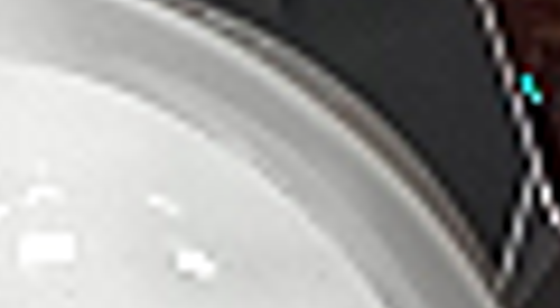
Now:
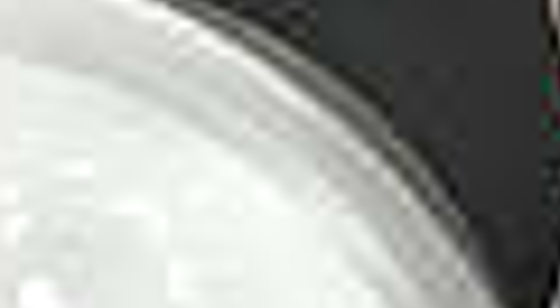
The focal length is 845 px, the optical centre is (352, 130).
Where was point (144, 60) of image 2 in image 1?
moved
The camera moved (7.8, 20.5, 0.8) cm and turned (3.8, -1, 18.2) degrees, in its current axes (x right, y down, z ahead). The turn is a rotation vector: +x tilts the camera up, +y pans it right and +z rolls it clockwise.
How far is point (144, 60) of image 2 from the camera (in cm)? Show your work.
Match in image 1: it moved, so can't triangulate
Depth by eye ≈ 14.4 cm
